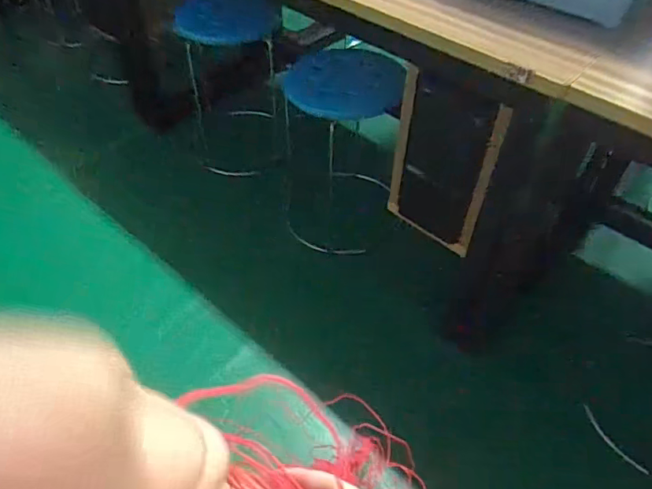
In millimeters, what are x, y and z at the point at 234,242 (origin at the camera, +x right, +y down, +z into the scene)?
(-340, -2, 1864)

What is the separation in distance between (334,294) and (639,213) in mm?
975

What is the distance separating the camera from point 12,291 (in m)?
1.19

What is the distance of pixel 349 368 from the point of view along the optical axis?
152.1 cm

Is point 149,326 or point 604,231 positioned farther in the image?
point 604,231

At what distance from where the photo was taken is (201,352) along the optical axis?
4.114ft

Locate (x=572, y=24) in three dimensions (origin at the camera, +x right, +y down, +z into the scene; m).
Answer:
(0.491, -0.436, 1.089)

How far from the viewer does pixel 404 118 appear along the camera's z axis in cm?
115.7

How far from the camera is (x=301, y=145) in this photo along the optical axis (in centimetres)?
159.4

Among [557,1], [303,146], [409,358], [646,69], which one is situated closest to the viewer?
[646,69]

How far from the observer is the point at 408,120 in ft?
3.79

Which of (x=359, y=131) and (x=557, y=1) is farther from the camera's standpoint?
(x=359, y=131)

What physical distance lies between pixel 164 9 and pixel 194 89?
0.832 feet

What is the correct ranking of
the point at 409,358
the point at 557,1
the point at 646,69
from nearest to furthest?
1. the point at 646,69
2. the point at 557,1
3. the point at 409,358

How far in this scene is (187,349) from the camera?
4.134 ft

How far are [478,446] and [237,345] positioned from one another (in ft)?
2.15

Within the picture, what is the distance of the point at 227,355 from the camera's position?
125.8cm

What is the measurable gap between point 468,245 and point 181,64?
1.15 m

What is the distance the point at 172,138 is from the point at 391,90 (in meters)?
0.90

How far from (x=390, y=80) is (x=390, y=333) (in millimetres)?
677

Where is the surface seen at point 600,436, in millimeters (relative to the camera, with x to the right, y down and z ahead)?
(631, 445, 1162)

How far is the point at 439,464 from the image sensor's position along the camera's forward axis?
1290 mm
